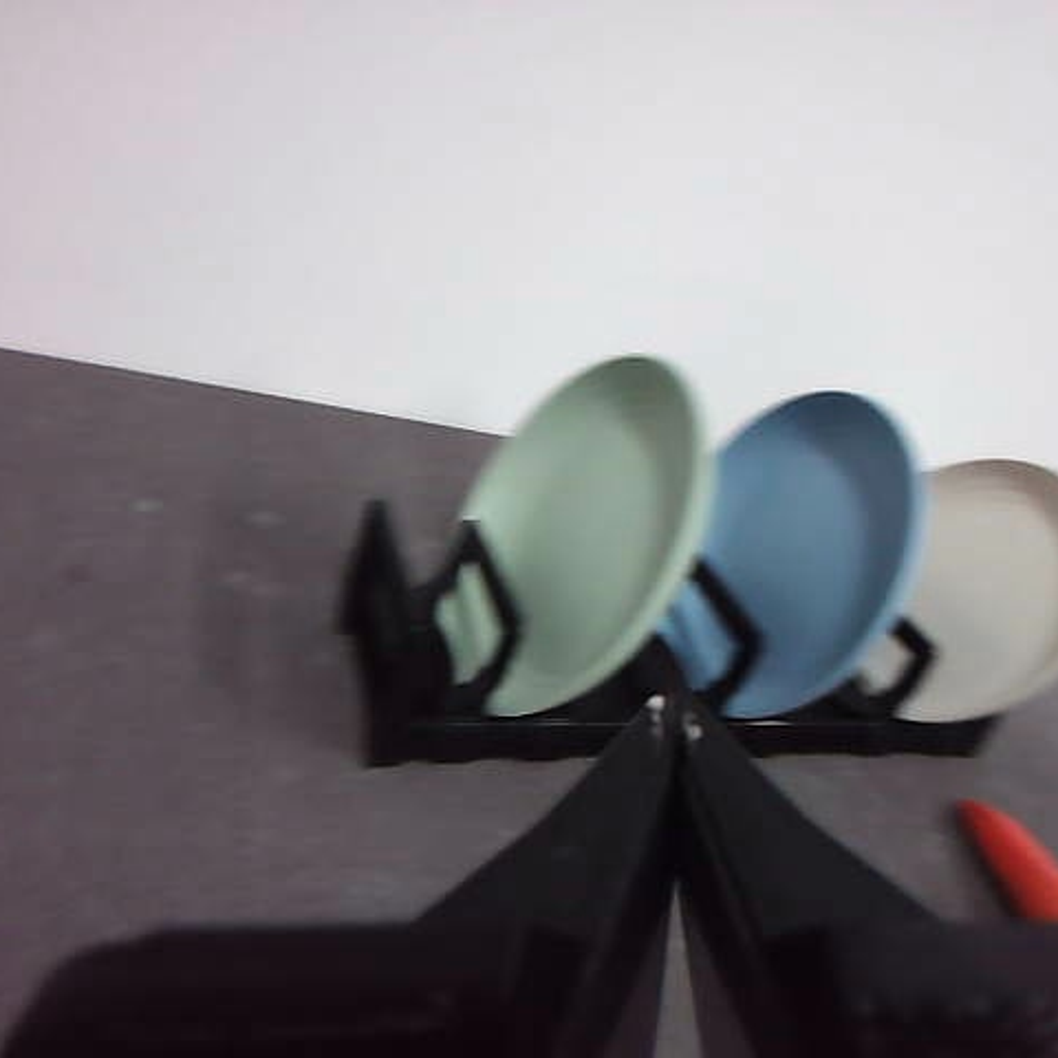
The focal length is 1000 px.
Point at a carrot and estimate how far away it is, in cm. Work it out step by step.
Location: (1045, 893)
Edge pixels: (1007, 896), (1048, 853)
Size in the image = √((1048 − 1007)² + (896 − 853)²) = 59 px
Real size ≈ 3.2 cm
Distance from the camera = focal length × real size ÷ size in the image = 1000 × 3.2 ÷ 59 = 54.2 cm
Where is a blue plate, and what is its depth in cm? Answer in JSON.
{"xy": [812, 545], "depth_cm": 59.0}
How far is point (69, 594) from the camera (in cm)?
50.0
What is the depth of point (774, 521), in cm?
62.0
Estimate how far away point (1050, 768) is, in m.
0.691
